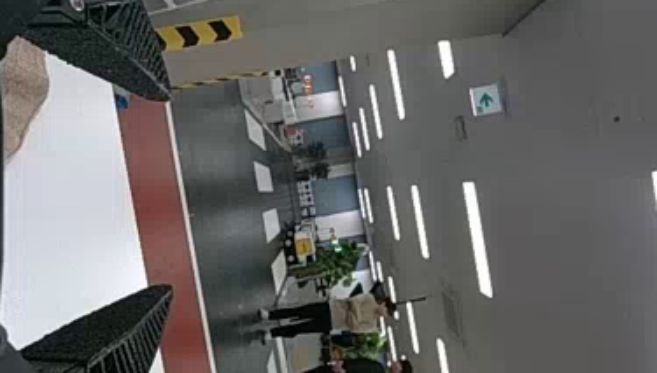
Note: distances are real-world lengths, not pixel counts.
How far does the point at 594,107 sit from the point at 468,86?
1692 millimetres

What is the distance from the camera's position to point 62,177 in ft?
1.435

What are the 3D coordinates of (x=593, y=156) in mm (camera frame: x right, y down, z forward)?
(1555, -175, 2252)

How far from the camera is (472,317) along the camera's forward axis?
4743 mm

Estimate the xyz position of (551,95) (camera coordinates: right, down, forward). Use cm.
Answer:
(146.8, -60.2, 253.1)

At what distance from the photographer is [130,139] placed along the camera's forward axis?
230.9cm

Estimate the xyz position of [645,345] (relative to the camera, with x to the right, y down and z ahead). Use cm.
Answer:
(174.5, 87.9, 210.4)

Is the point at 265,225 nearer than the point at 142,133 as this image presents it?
No

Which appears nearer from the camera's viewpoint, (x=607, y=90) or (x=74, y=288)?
(x=74, y=288)

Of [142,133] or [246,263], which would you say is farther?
[246,263]

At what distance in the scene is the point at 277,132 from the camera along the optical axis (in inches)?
409.18

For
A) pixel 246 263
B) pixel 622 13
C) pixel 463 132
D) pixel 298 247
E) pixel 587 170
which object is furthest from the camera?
pixel 298 247

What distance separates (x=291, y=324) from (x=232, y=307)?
4.628 feet

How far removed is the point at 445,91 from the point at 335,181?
6006 millimetres

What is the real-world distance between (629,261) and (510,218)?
50.08 inches

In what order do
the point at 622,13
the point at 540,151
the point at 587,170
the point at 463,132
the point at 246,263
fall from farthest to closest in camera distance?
the point at 246,263 > the point at 463,132 > the point at 540,151 > the point at 587,170 > the point at 622,13

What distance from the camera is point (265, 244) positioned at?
6.526 meters

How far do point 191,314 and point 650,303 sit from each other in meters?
2.838

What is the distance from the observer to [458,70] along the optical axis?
12.980 ft

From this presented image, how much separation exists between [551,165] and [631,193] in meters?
0.668

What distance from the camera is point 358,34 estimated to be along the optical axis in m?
2.495

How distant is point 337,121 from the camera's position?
399.77 inches

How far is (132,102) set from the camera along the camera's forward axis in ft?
7.921
